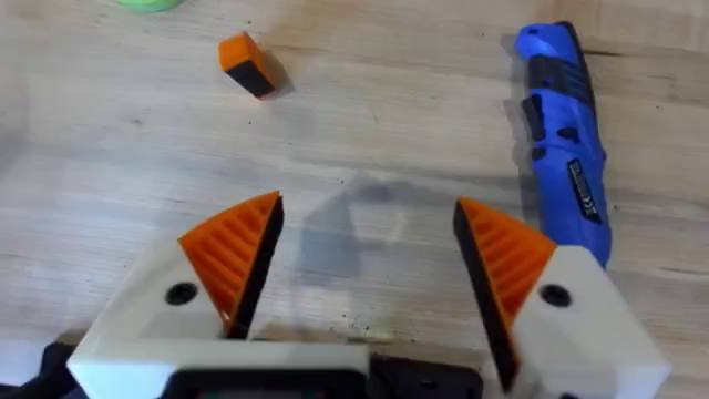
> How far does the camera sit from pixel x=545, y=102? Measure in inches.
about 12.2 inches
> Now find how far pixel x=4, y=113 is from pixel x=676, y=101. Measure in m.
about 0.570 meters
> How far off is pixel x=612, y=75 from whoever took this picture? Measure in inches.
about 13.4 inches
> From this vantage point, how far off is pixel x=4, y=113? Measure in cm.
about 34.6 centimeters
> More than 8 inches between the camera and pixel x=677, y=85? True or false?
true
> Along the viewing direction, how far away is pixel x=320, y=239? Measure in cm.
about 34.5 centimeters
